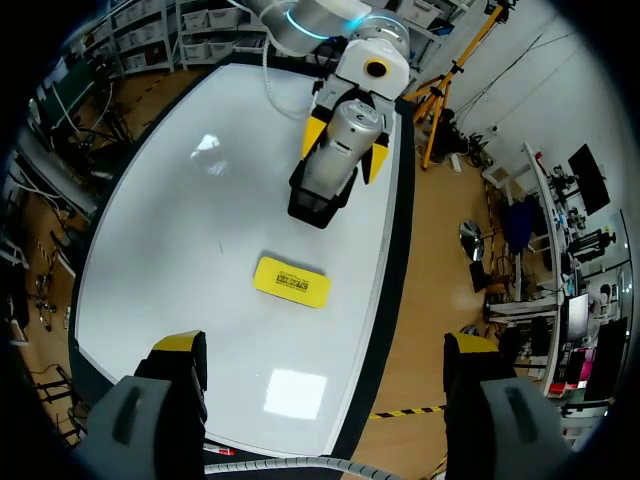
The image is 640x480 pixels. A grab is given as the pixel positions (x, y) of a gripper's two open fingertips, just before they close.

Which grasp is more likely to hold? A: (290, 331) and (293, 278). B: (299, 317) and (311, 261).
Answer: B

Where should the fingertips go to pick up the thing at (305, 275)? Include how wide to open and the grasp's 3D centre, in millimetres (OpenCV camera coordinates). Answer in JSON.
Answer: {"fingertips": [[284, 306], [297, 263]], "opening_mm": 70, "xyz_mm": [-52, 60, 313]}

